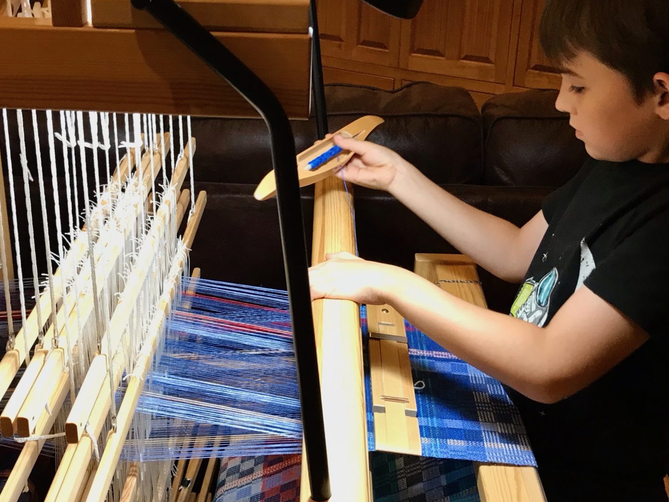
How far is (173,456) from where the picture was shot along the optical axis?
1123 mm

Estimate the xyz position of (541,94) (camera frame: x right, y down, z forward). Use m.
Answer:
(0.41, -0.31, 1.91)

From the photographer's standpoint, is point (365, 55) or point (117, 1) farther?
point (365, 55)

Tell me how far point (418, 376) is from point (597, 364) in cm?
24

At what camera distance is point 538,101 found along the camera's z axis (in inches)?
72.4

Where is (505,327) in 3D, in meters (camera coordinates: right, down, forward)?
(0.20, 0.09, 1.12)

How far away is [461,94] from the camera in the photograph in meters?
1.88

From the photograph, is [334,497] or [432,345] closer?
[334,497]

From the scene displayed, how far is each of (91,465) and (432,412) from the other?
41 cm

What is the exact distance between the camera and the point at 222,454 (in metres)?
1.12

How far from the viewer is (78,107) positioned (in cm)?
65

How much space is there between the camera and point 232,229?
1.80 meters

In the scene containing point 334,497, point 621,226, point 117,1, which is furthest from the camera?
point 621,226

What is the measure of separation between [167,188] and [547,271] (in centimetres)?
53

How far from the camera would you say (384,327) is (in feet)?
4.40

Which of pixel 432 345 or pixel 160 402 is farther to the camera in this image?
pixel 432 345

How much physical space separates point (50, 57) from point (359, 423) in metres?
0.44

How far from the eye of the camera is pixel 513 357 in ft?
3.64

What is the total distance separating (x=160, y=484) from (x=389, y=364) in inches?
13.6

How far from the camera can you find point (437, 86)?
6.13 ft

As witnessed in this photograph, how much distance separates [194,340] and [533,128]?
83 centimetres

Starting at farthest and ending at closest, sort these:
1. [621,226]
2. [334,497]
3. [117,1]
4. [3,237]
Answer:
[621,226] > [3,237] > [334,497] > [117,1]

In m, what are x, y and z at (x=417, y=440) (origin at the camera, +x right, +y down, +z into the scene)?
(0.09, 0.21, 1.06)
